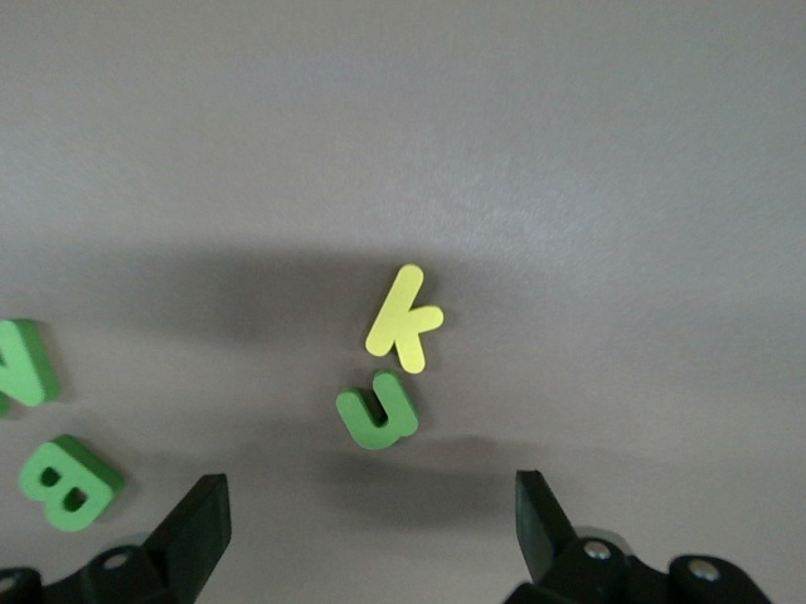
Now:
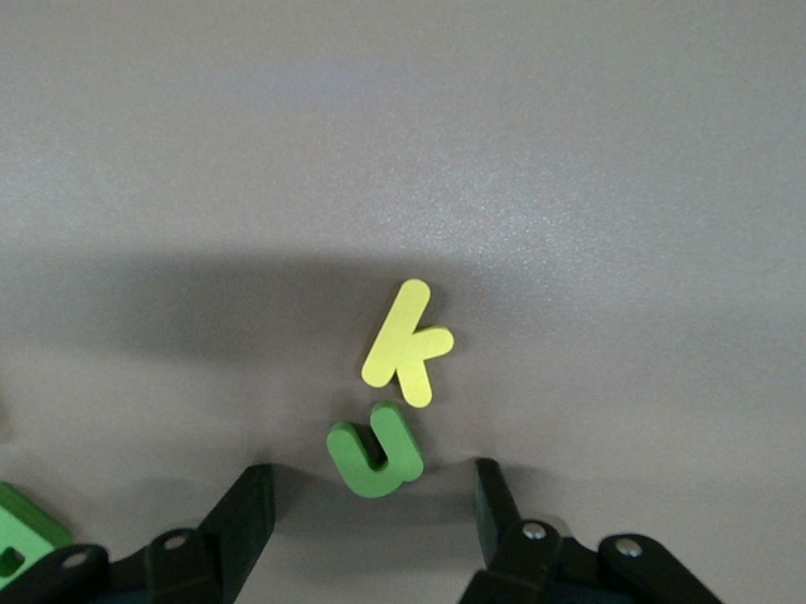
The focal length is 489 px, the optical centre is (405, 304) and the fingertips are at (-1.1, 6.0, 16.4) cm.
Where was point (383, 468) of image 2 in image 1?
[384, 425]
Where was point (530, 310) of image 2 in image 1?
[510, 291]
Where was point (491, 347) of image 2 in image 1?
[477, 324]
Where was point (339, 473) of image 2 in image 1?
[347, 430]
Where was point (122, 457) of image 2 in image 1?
[164, 416]
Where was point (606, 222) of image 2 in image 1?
[576, 215]
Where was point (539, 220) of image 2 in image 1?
[518, 214]
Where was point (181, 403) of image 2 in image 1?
[213, 370]
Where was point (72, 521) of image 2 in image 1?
[123, 468]
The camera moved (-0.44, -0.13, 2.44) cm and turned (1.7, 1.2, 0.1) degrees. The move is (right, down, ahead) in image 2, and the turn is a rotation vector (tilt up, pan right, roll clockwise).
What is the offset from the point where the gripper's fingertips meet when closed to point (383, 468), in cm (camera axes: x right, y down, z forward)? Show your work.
Match in image 1: (384, 425)
Lens distortion: small
With the camera's turn undone = (384, 425) rotated by (-1.7, -1.2, -0.1) degrees = (374, 441)
Disparity in y = 441 - 468 = -27 px
Pixels from centre = 441 - 304 = 137 px
Depth = (focal length * move down - pixels from centre * move ahead) / disparity = (489 * (-0.13) - 137 * 2.44) / (-27) = (-63.57 - 334.28) / (-27) = -397.85 / (-27) = 14.7 cm
Right of the camera = (x - centre x) * depth / focal length = (383 - 405) * 14.7 / 489 = -0.7 cm
Down from the camera = (y - centre y) * depth / focal length = (468 - 304) * 14.7 / 489 = 4.9 cm
From the fingertips = (right, down, depth) - fingertips = (-0.7, 4.9, 14.7) - (-1.1, 6.0, 16.4) = (0.4, -1.1, -1.7) cm
Between the fingers? maybe
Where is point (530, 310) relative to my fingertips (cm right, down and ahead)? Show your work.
Match in image 1: (510, 291)
Lens distortion: small
With the camera's turn undone = (510, 291) rotated by (-1.7, -1.2, -0.1) degrees = (499, 305)
Disparity in x = 499 - 530 = -31 px
Pixels from centre = 499 - 405 = 94 px
Depth = (focal length * move right - pixels from centre * move ahead) / disparity = (489 * (-0.44) - 94 * 2.44) / (-31) = (-215.16 - 229.36) / (-31) = -444.52 / (-31) = 14.3 cm
Right of the camera = (x - centre x) * depth / focal length = (530 - 405) * 14.3 / 489 = 3.7 cm
Down from the camera = (y - centre y) * depth / focal length = (310 - 304) * 14.3 / 489 = 0.2 cm
From the fingertips = (right, down, depth) - fingertips = (3.7, 0.2, 14.3) - (-1.1, 6.0, 16.4) = (4.8, -5.8, -2.1) cm
Between the fingers? no
